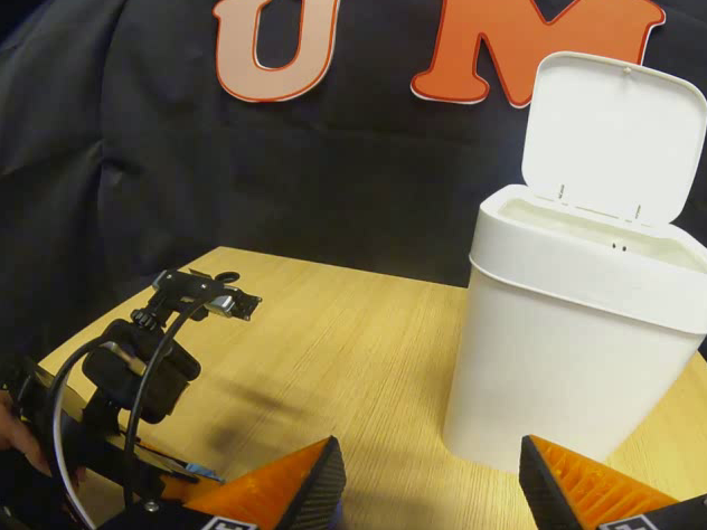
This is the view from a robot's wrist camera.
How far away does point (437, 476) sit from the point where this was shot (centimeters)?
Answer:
Approx. 29.7cm
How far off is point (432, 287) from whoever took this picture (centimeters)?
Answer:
Approx. 66.3cm
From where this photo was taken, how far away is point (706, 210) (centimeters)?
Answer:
Approx. 37.3cm
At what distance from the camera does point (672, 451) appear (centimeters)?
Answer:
Approx. 24.8cm
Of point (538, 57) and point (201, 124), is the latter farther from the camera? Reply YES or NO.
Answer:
YES
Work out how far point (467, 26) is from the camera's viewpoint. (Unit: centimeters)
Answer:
Approx. 38.2cm
